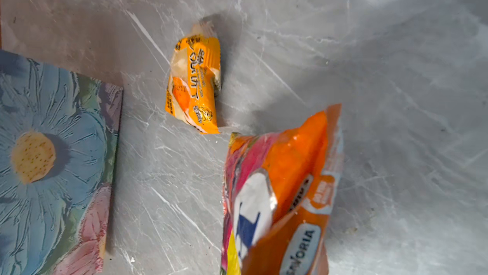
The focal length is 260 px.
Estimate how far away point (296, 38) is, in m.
0.202
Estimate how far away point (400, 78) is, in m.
0.167
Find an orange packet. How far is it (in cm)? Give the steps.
Location: (193, 87)
Opposite edges: (169, 75), (220, 78)
Span in the image = √((220 - 169)² + (78 - 75)²) = 51 px
Real span ≈ 4.5 cm
Depth = focal length × real span / span in the image = 260 × 4.5 / 51 = 22.9 cm
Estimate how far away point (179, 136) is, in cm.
26.9
